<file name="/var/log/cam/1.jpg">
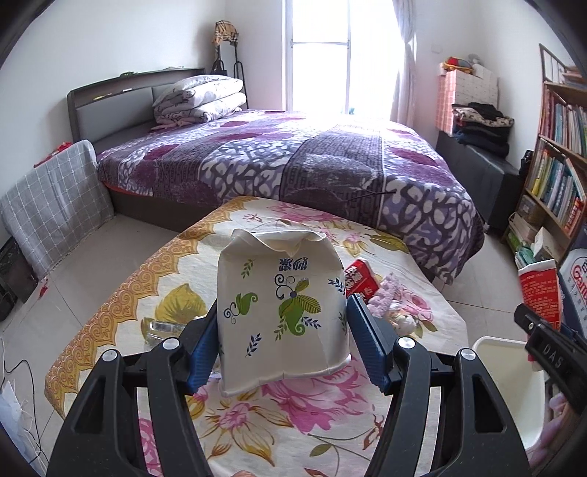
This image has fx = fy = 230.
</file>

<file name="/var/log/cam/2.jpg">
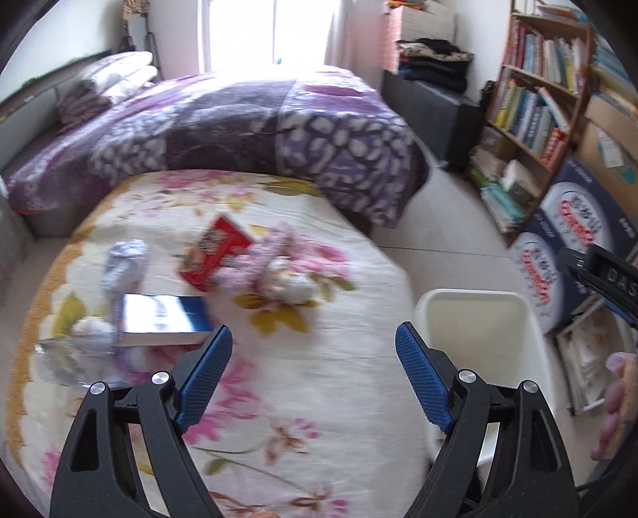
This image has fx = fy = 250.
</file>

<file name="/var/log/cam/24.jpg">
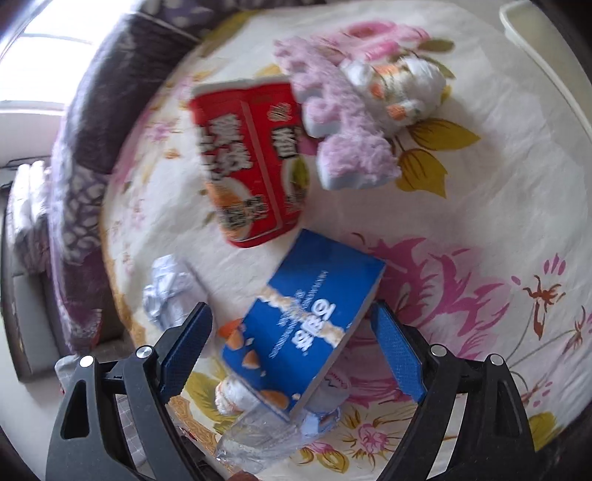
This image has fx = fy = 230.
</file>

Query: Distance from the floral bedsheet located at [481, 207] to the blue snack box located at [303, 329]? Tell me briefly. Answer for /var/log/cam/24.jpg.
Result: Best guess: 11.9 cm.
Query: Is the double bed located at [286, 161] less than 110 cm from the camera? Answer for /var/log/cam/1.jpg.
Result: yes
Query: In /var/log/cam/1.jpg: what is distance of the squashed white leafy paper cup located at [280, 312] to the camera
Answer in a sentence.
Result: It's 10.5 cm away.
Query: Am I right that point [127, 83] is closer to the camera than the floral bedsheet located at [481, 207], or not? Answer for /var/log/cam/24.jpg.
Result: no
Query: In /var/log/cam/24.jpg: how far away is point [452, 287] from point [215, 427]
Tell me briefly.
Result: approx 31.7 cm
